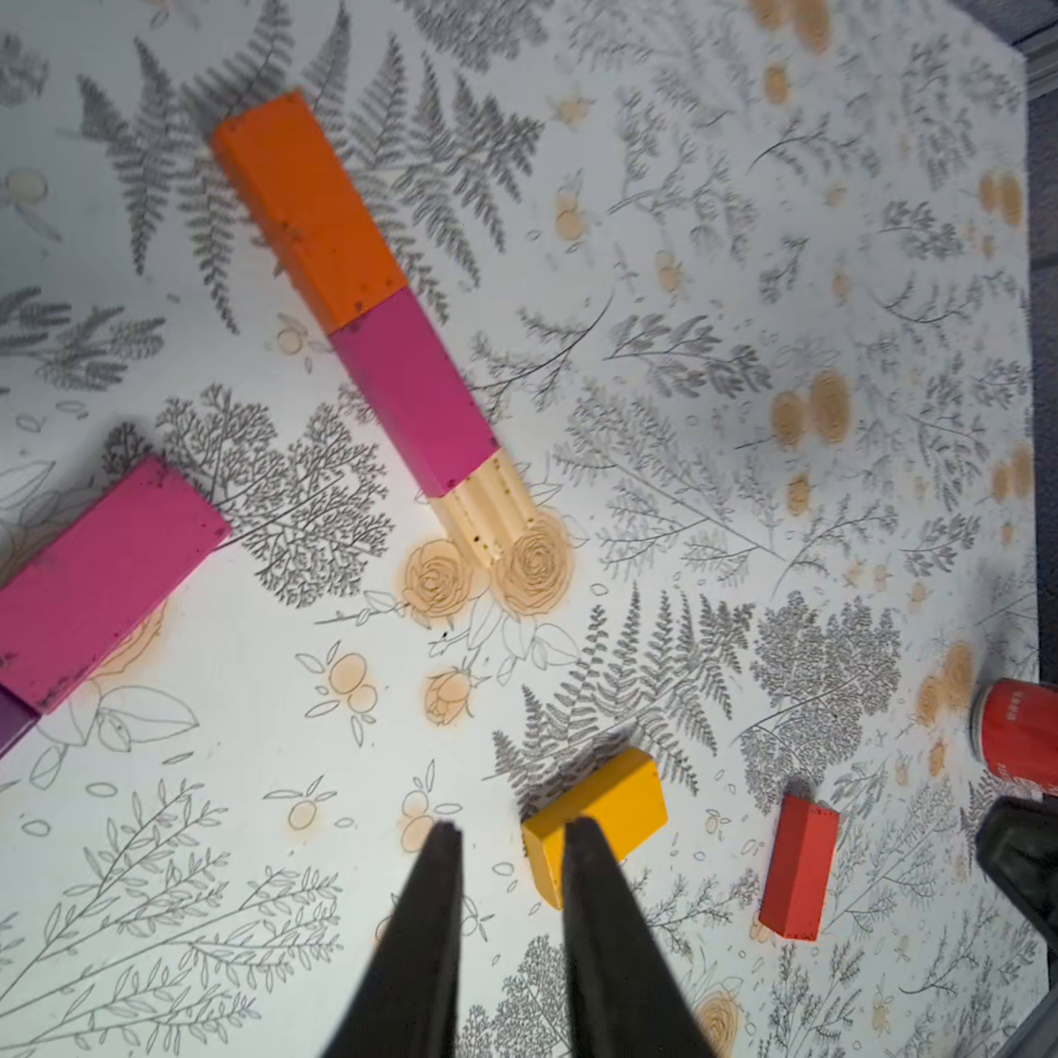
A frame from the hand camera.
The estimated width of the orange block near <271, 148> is 0.031m.
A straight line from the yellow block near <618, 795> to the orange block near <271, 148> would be 0.246m long.
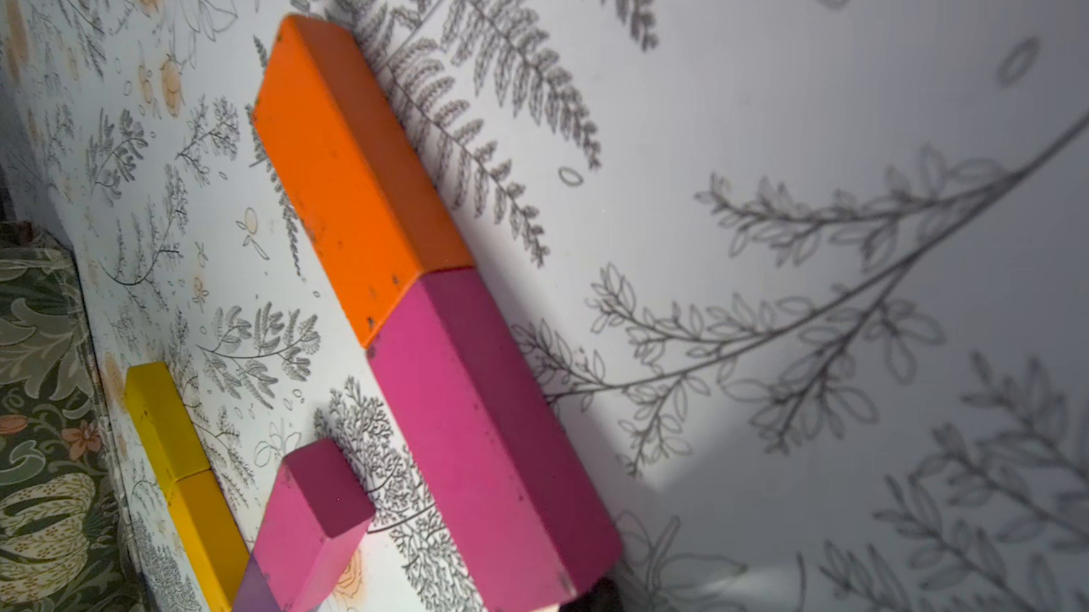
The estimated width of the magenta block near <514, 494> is 0.029m.
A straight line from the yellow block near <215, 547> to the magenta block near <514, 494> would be 0.208m long.
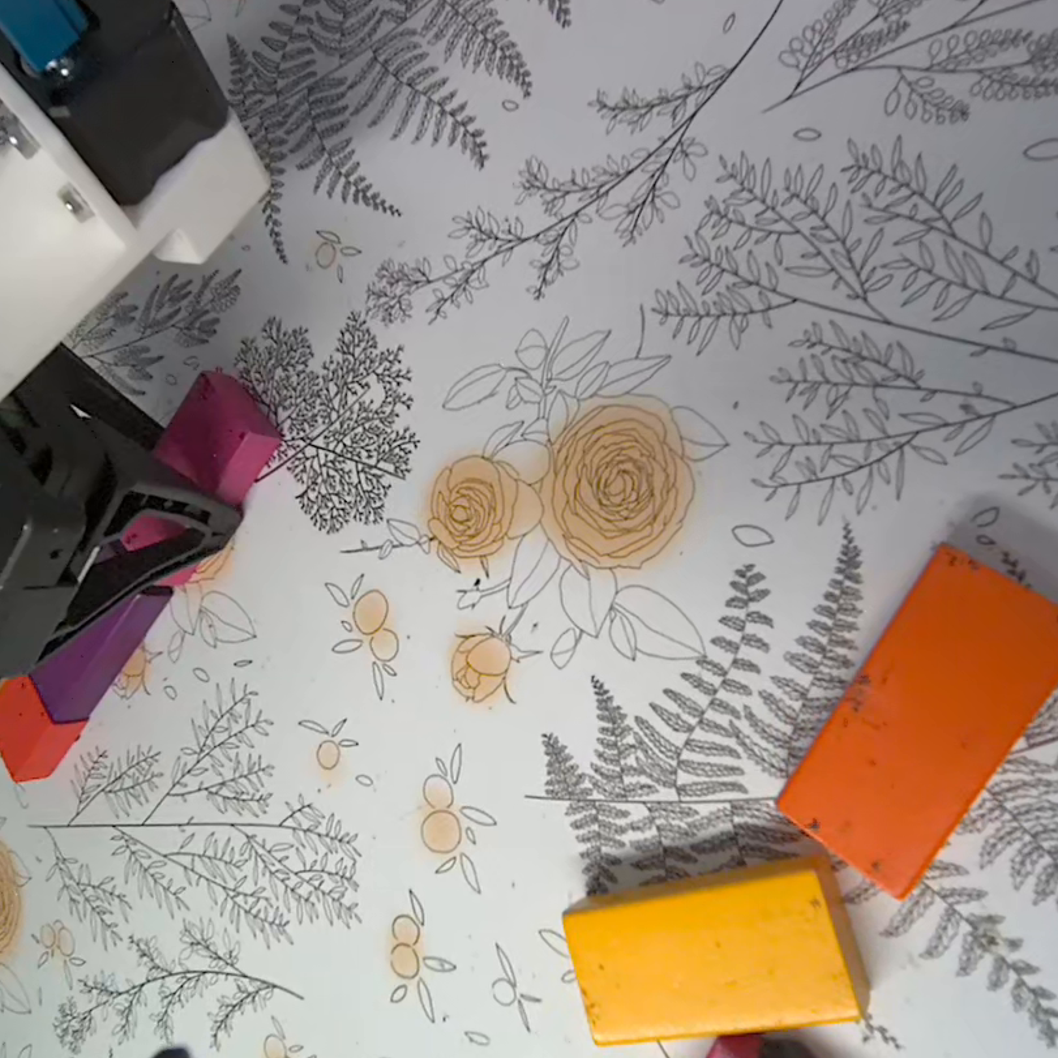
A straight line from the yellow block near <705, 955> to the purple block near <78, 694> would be 0.219m long.
